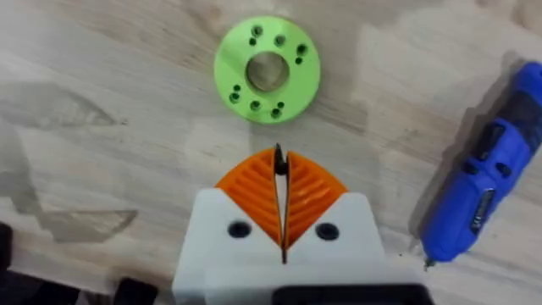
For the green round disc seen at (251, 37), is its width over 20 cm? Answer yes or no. No
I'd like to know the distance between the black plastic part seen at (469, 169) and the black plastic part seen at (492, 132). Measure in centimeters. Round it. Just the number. 4
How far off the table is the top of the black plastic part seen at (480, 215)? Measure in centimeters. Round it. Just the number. 4
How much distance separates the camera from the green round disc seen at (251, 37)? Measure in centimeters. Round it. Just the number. 24
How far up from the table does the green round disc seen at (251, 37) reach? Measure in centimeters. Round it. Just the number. 2
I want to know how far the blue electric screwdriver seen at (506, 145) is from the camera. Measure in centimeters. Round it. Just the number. 27
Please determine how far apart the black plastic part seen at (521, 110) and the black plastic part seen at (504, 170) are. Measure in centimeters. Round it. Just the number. 5
